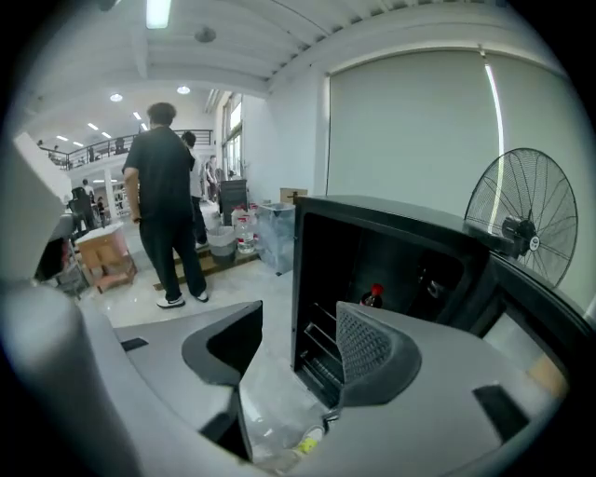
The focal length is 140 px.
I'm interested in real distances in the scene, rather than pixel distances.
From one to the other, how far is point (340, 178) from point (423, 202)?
0.959 m

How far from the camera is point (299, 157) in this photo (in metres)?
1.774

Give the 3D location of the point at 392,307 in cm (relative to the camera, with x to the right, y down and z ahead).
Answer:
(36.7, 27.1, 44.7)

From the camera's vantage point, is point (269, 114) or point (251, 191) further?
point (251, 191)

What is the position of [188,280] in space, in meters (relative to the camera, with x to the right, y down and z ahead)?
(-1.109, 0.452, 1.219)

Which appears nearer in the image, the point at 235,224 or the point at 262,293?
the point at 262,293

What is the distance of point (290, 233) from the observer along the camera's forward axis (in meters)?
1.661

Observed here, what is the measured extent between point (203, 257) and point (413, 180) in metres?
2.761

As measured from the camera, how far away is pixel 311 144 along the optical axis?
156.3 centimetres

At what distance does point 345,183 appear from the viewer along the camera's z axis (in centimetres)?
159.8

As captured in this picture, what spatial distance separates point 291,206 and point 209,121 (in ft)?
25.879

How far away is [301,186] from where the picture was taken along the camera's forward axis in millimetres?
1875

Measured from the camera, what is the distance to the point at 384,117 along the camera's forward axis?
1023mm

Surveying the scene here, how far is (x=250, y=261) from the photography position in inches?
81.71

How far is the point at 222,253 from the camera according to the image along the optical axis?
1713 millimetres

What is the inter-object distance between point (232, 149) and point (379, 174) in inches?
206.83

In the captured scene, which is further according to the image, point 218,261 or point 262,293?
point 218,261
